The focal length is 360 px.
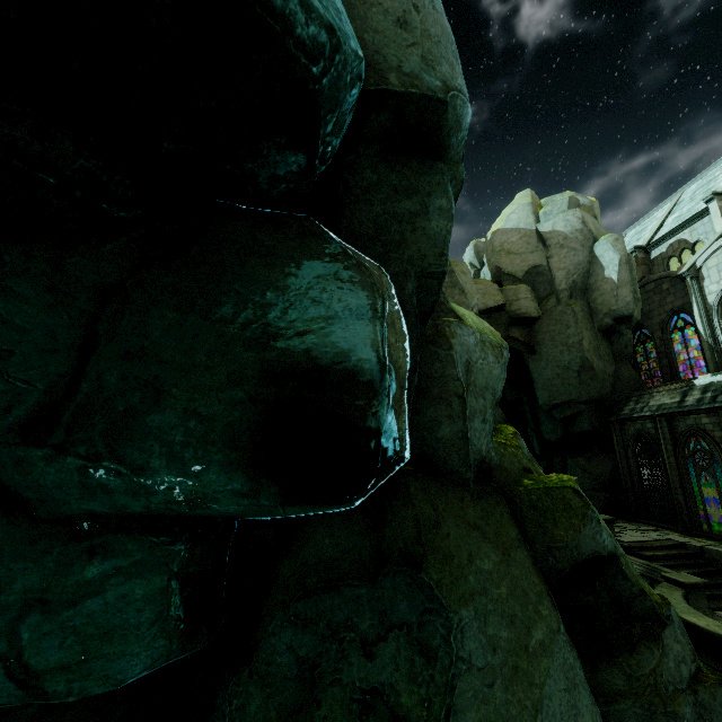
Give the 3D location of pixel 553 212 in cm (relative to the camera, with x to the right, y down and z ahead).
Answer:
(1374, -1059, 2578)

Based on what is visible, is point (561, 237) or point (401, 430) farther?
point (561, 237)

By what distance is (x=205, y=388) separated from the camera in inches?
129

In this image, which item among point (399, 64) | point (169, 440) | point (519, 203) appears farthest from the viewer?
point (519, 203)

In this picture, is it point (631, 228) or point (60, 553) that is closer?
point (60, 553)

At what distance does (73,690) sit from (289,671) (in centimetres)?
222

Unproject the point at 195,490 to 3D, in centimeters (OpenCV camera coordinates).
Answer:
(-152, 119, 332)

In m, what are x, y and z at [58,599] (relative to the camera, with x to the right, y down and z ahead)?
(-3.09, 2.43, 3.68)

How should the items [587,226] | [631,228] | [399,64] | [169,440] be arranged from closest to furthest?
[169,440] < [399,64] < [587,226] < [631,228]

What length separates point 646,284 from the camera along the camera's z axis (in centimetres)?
2412

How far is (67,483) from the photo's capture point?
334cm

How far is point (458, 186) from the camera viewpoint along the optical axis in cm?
633

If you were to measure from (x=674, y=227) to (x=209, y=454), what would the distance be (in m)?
34.7

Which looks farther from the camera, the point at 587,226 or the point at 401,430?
the point at 587,226

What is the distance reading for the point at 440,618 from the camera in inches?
168

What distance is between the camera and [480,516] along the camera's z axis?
532 centimetres

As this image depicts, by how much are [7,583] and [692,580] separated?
60.2ft

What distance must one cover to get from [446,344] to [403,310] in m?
1.33

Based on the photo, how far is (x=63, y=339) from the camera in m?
3.43

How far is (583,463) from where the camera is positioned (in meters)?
22.4

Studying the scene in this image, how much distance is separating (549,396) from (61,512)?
2481 cm

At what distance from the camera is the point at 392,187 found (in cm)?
520

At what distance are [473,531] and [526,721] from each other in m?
1.93
